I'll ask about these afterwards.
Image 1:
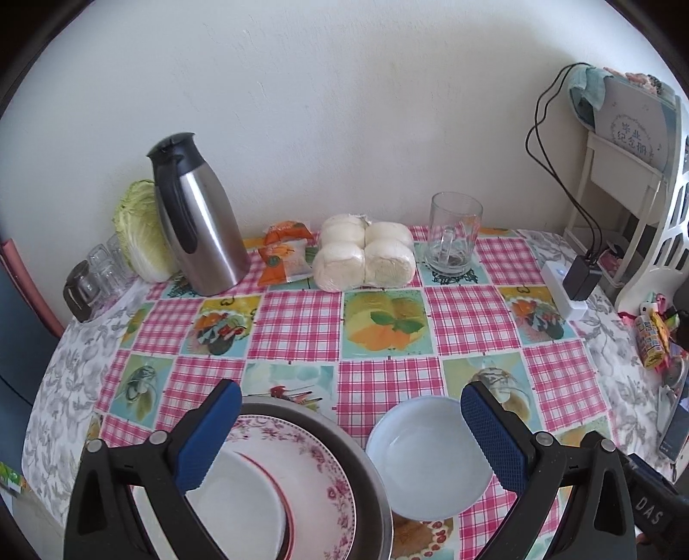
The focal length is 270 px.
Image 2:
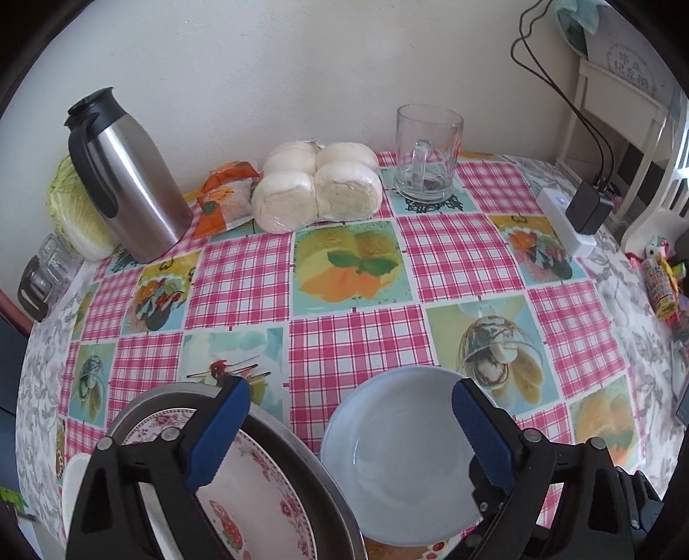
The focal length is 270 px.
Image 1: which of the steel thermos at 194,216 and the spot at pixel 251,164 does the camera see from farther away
The more distant is the spot at pixel 251,164.
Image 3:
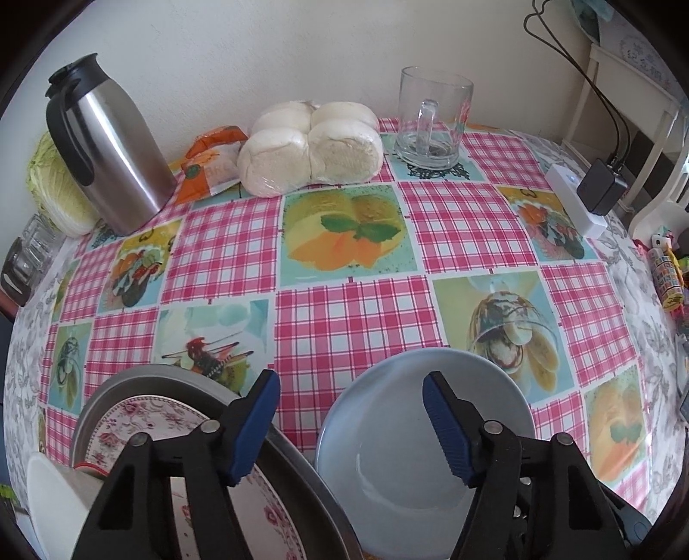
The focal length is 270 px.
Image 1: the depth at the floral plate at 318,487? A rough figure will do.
Roughly 188 mm.
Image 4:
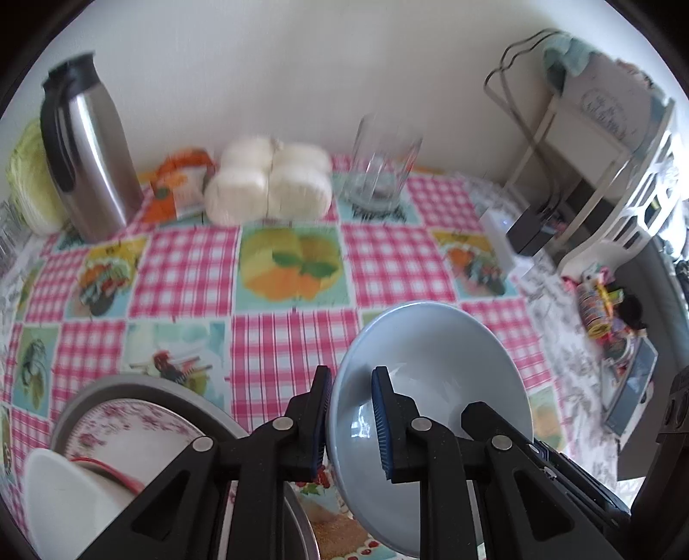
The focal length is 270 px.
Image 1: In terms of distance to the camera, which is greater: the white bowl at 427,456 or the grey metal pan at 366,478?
The white bowl sits farther back.
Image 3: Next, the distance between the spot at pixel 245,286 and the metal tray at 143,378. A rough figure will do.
Approximately 116 mm.
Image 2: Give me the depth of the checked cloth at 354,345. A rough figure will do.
Maybe 226 mm.
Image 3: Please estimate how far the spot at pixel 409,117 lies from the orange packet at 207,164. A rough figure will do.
roughly 230 mm
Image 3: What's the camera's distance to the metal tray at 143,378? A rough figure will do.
It's about 122 mm away.
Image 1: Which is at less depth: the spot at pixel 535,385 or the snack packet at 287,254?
The spot at pixel 535,385 is the nearer one.
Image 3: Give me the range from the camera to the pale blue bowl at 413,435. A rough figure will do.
Around 147 mm.
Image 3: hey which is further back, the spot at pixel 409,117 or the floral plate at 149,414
The spot at pixel 409,117 lies farther out.
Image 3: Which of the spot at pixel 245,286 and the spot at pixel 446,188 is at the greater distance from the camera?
The spot at pixel 446,188, by depth.
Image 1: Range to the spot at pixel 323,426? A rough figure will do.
I'd estimate 209 mm.
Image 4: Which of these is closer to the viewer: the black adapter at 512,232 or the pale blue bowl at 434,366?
The pale blue bowl.
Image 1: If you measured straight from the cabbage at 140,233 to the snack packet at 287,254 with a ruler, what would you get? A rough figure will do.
About 282 mm apart.
